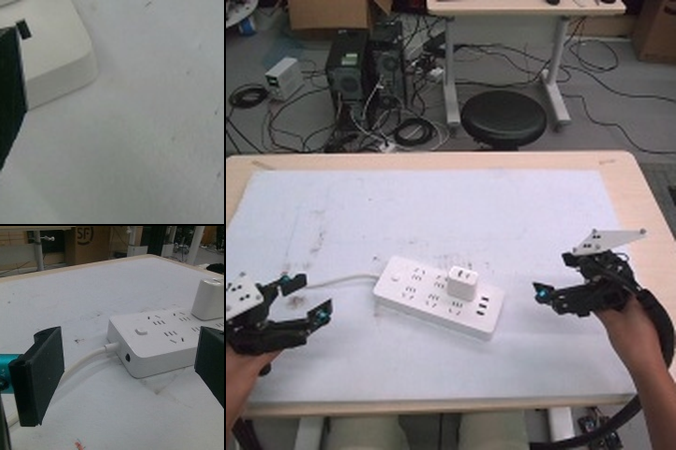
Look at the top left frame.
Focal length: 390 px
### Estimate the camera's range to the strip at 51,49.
19.3cm

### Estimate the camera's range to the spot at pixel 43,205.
19.5cm

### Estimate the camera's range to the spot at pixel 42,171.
20.1cm

